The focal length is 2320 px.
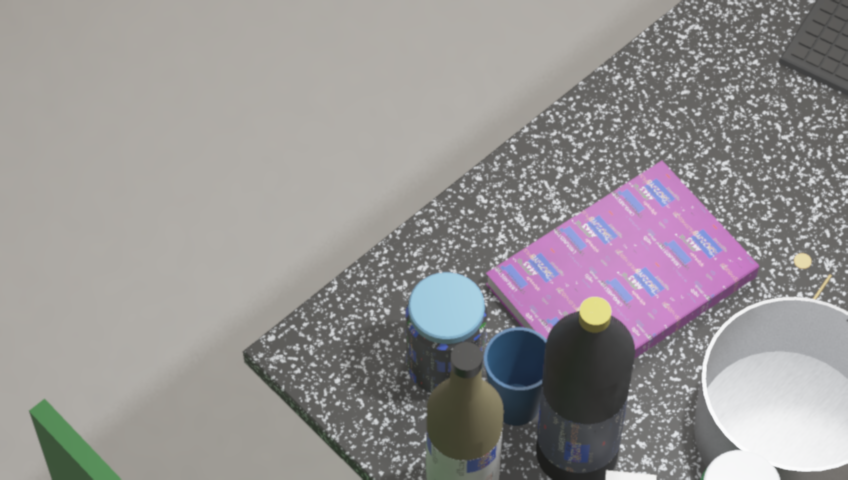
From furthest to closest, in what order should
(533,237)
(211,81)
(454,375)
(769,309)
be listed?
(211,81) > (533,237) > (769,309) > (454,375)

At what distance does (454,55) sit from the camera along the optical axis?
3723mm

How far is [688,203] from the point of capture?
2.599 metres

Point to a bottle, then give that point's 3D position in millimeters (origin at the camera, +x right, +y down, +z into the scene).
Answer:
(584,393), at (156, 149, 2258)

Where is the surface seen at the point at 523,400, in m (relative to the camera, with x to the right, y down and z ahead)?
(0.104, 0.167, 2.417)

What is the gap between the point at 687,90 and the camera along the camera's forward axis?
2706mm

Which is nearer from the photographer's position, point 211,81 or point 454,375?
point 454,375

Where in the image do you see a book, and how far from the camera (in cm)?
[628, 262], 256.0 cm

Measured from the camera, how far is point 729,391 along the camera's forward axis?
2503 mm

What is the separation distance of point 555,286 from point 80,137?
1.311m

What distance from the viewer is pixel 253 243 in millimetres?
3546

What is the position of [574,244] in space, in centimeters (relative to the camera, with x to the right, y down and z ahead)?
(16.7, 0.5, 257.2)

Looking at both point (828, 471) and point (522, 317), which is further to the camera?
point (522, 317)

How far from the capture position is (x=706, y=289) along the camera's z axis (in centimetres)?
254.3

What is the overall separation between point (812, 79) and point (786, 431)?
462 mm

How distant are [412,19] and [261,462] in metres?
0.817

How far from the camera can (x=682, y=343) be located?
2538 millimetres

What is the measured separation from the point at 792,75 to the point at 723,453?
0.541m

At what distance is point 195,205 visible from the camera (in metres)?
3.580
